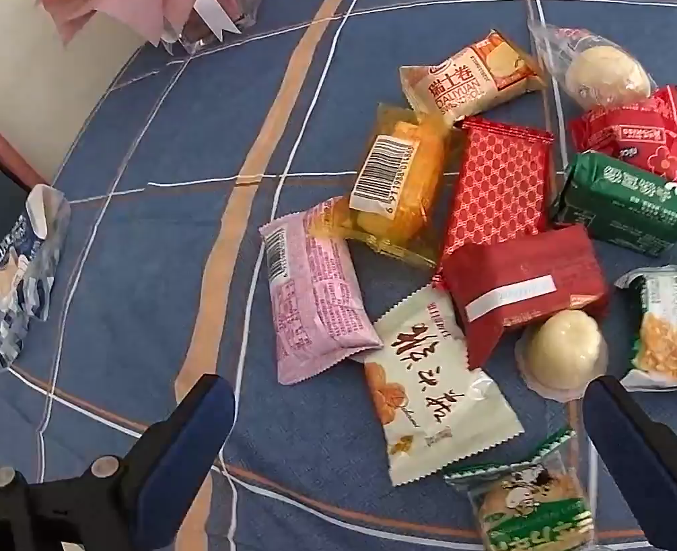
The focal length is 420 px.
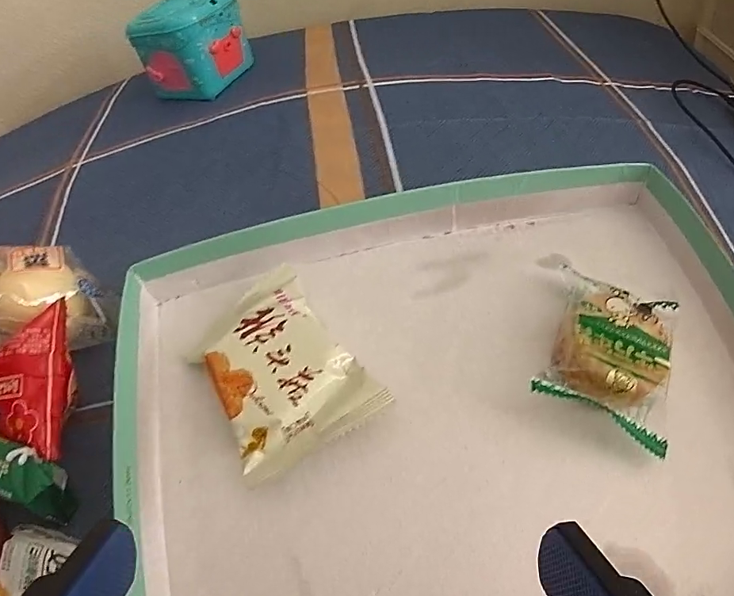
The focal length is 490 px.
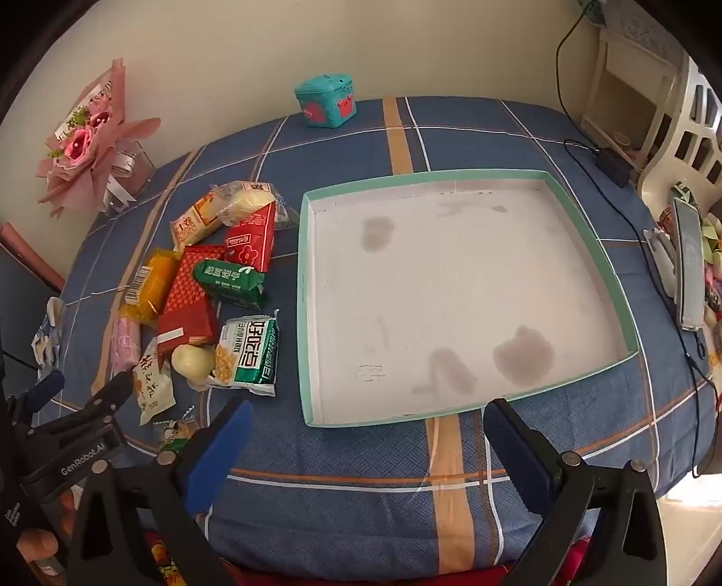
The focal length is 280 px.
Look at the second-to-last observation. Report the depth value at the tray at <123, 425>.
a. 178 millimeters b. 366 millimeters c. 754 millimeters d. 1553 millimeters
a. 178 millimeters
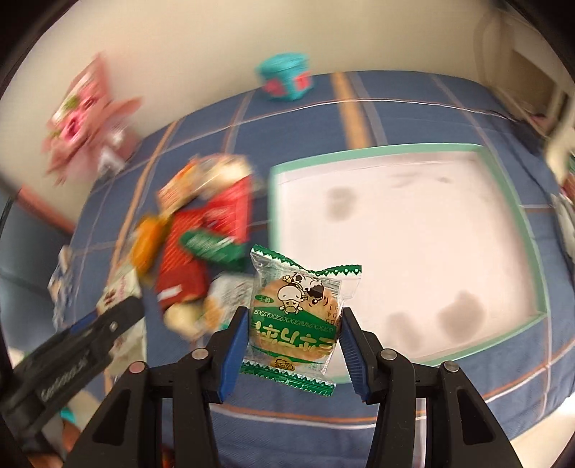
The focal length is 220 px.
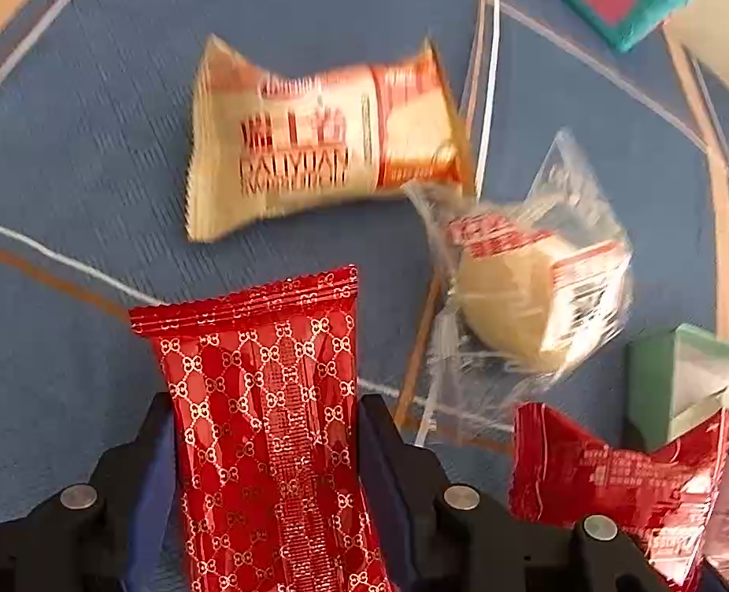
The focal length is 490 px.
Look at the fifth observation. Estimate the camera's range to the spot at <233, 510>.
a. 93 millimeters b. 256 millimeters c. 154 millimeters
a. 93 millimeters
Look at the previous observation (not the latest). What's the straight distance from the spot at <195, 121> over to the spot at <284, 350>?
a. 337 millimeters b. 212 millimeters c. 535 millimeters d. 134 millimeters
c. 535 millimeters
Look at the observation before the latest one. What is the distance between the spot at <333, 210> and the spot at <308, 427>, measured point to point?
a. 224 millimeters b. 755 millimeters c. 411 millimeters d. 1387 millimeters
a. 224 millimeters
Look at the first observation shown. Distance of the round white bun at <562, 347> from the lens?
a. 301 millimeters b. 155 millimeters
b. 155 millimeters
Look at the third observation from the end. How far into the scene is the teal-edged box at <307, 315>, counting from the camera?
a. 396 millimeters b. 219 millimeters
b. 219 millimeters
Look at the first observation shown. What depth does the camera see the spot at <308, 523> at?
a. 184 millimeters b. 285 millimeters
a. 184 millimeters
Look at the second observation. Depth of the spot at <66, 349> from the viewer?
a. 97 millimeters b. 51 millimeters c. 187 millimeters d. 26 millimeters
c. 187 millimeters
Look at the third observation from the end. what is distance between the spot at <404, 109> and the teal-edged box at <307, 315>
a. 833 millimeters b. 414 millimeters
b. 414 millimeters
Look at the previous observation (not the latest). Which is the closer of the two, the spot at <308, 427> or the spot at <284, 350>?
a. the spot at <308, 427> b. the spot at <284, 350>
b. the spot at <284, 350>
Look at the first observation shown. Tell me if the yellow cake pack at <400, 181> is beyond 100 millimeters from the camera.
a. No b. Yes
b. Yes
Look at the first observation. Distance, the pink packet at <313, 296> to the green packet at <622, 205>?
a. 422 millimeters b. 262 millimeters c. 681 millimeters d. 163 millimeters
d. 163 millimeters
